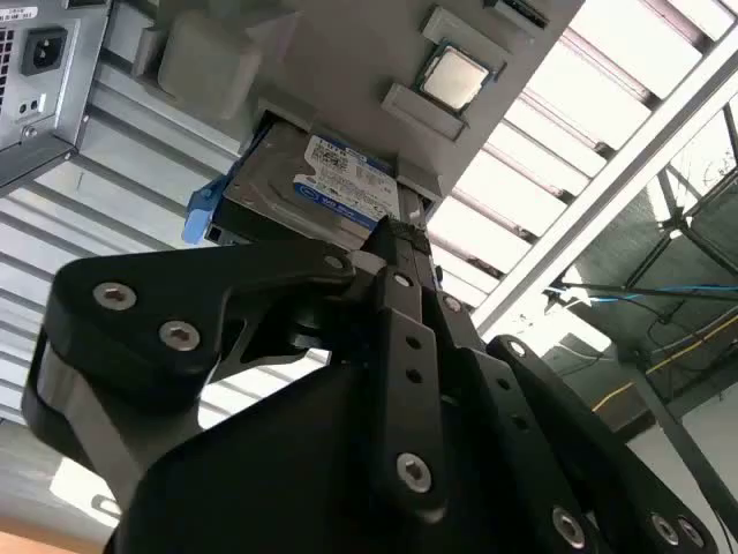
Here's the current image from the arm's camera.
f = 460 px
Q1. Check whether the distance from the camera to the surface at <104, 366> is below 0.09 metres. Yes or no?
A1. Yes.

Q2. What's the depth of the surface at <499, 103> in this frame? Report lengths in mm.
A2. 294 millimetres.

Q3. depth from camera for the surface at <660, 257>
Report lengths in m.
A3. 1.292 metres.

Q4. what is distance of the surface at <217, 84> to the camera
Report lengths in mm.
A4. 162 millimetres.

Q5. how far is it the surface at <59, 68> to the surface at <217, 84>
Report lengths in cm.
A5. 18.6 centimetres.

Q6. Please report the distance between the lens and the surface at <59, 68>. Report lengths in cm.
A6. 27.7 centimetres.

